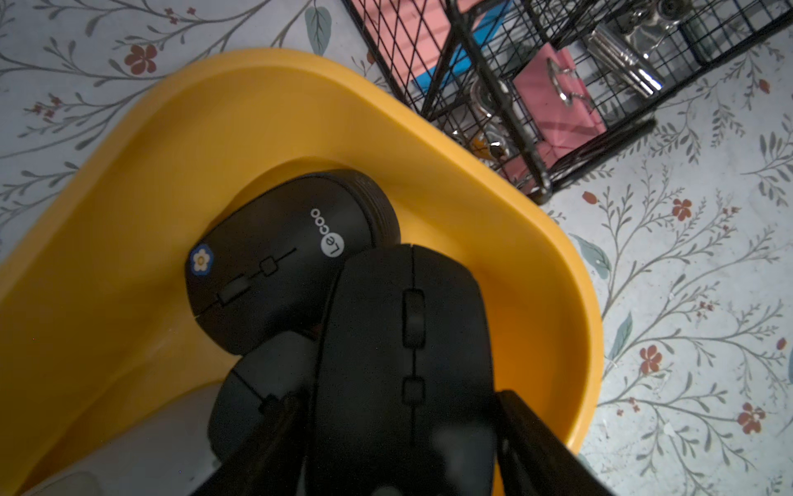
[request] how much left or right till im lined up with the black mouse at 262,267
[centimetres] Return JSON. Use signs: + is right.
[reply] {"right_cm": -5}
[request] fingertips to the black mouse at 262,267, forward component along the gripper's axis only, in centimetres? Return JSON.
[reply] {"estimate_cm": 3}
